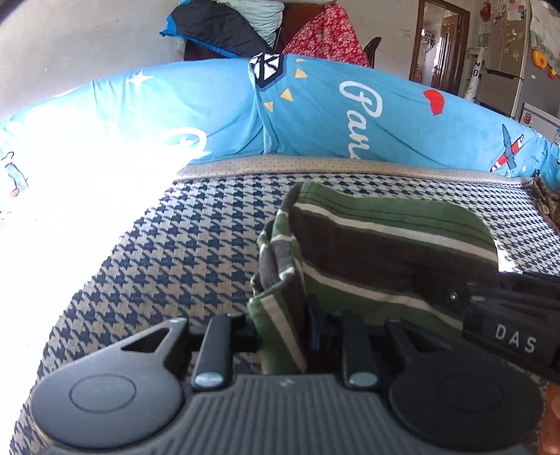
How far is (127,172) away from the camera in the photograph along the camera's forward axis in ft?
1.134

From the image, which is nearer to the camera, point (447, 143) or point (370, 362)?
point (370, 362)

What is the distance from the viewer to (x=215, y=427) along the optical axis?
43 mm

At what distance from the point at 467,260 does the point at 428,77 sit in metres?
4.991

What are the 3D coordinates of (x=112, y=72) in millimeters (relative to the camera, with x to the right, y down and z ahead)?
(-744, -725, 751)

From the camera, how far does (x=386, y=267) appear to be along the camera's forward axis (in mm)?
153

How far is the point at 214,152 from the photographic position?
373 millimetres

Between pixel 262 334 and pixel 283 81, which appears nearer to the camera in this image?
pixel 262 334

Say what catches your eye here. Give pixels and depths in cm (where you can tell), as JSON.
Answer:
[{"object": "red floral cloth", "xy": [329, 35], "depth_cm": 85.9}, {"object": "houndstooth bed cover", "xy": [174, 265], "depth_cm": 23.8}, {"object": "dark jacket", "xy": [217, 27], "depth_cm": 82.3}, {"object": "doorway", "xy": [441, 42]}, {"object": "rolled blue printed quilt", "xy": [315, 116], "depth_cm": 37.3}]

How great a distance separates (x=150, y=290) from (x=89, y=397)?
187 millimetres

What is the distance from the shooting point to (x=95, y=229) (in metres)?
0.263

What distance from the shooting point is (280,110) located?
35.9 cm

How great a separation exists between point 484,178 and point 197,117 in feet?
1.933

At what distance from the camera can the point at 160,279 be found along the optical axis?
225mm

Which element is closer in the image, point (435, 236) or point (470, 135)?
point (435, 236)

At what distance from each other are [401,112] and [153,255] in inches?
17.64

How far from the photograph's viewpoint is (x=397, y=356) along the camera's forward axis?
0.070 metres

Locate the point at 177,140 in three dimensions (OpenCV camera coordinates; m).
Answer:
(-0.166, -0.154, 0.353)
